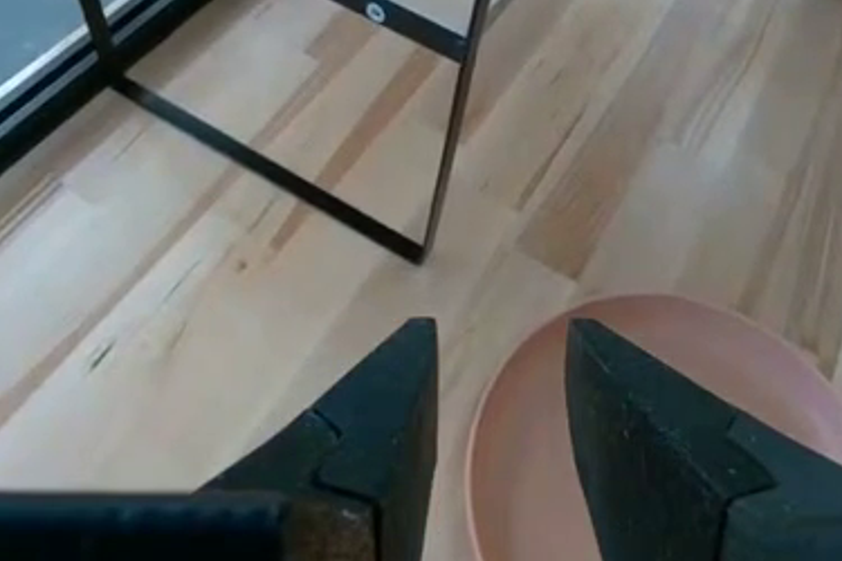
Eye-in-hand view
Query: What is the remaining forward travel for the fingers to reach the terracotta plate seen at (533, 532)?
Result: 14.5 centimeters
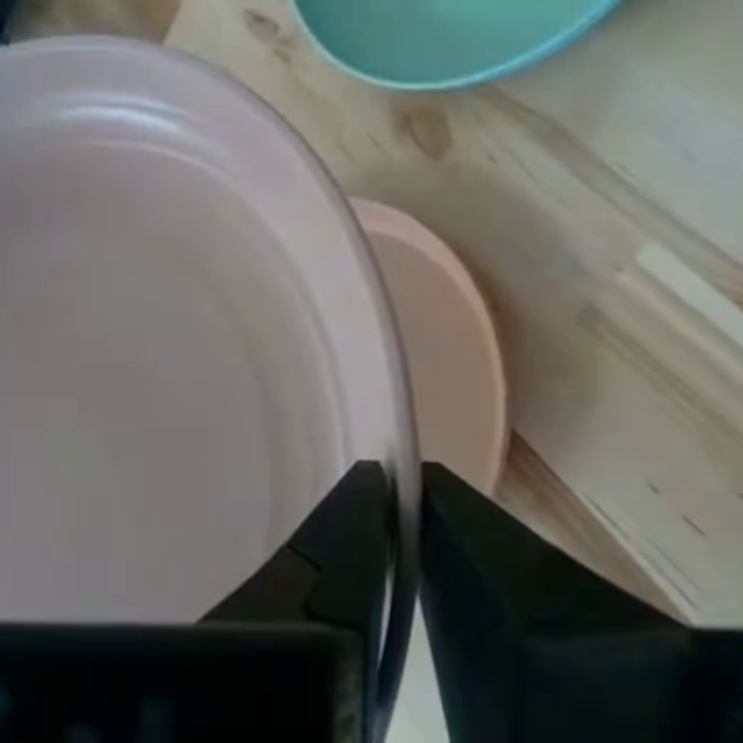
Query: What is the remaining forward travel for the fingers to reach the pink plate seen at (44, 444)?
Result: 4.5 centimeters
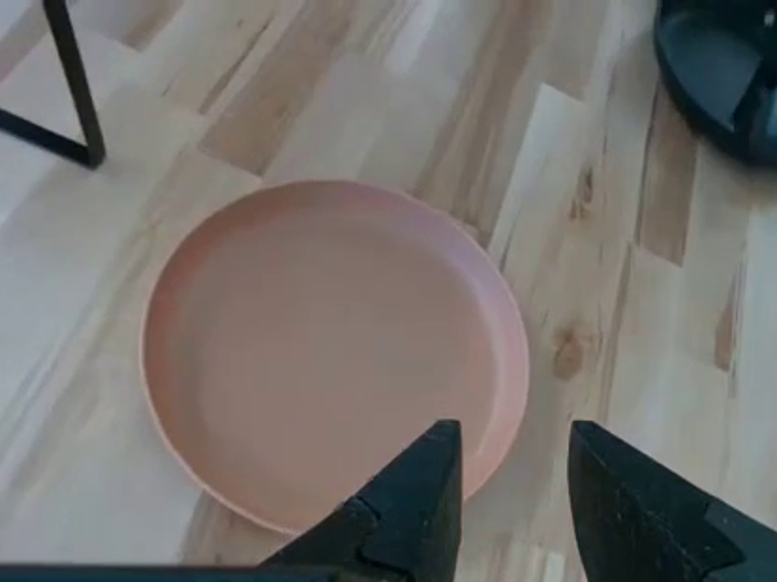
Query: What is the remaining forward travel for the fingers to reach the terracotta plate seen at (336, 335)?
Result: 20.3 centimeters
